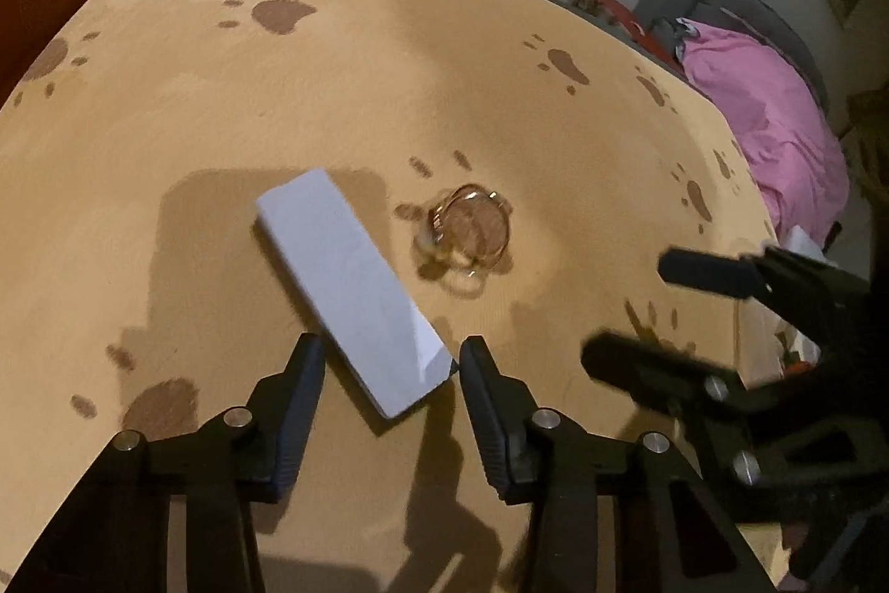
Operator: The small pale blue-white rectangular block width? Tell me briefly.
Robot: Around 28 mm across.
